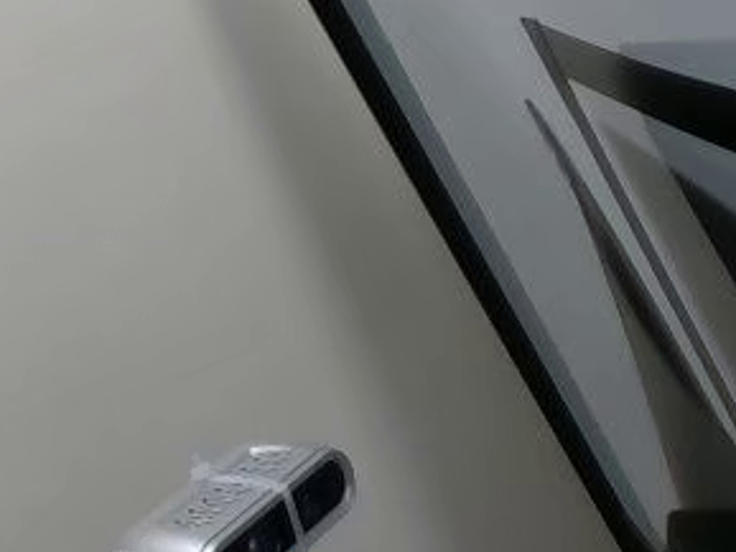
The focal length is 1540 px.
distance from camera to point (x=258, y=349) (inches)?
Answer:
about 44.0in
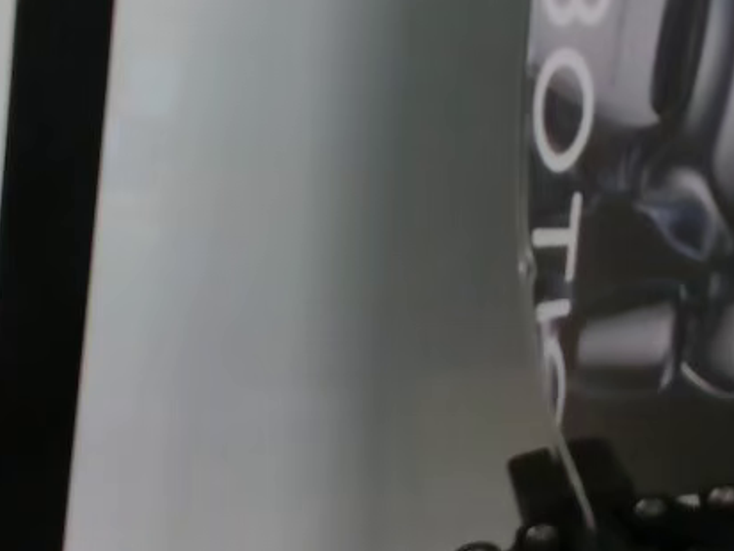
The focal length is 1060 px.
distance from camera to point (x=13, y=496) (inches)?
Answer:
about 6.9in
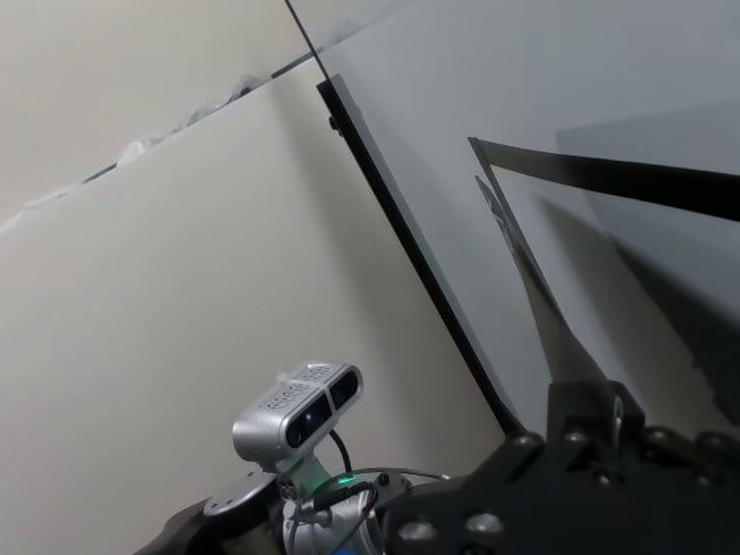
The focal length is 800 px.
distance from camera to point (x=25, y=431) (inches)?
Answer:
about 45.2in
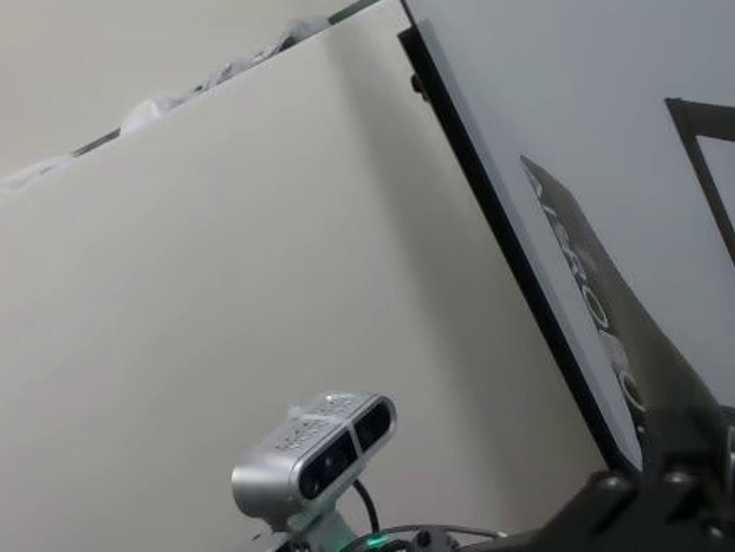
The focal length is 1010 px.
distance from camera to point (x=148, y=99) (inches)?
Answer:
about 48.0in
